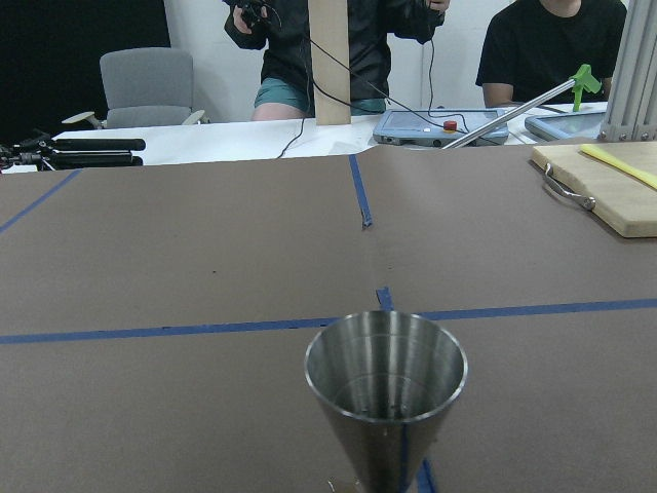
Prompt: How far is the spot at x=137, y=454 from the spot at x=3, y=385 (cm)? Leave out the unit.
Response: 12.3

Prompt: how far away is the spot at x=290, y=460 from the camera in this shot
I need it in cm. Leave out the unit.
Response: 25.0

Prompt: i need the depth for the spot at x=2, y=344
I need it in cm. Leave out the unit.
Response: 34.9

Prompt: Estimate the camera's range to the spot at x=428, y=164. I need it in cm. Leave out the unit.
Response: 64.4

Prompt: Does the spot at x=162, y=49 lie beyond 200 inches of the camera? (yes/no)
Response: no

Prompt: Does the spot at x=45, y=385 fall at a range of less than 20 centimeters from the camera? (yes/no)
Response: no

